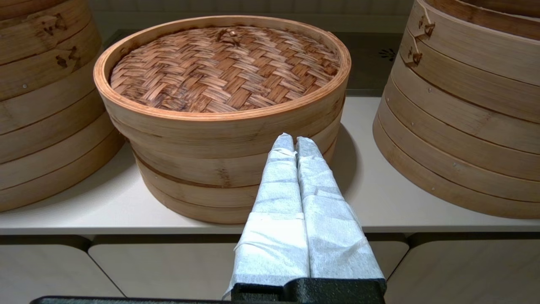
Estimate the camera's range to the spot at pixel column 220, row 152. Give it in millimetres. Tell me briefly.
I'd estimate 229 millimeters.
please estimate depth for the spot at pixel column 157, row 122
Give it in millimetres. Tell me briefly.
It's about 213 millimeters away.
is the spot at pixel column 352, row 82 nearer to camera compared to the spot at pixel column 502, row 179
no
What is the distance between the camera and the spot at pixel column 183, row 216, in millimetres? Tell me briefly.
I'd say 305 millimeters.
Find the depth of the spot at pixel column 435, row 12. Give it in millimetres. Tell me briefly.
259 millimeters, roughly.
Depth estimate for the spot at pixel column 495, row 243, please. Give it in millimetres. Tell me briefly.
About 326 millimeters from the camera.
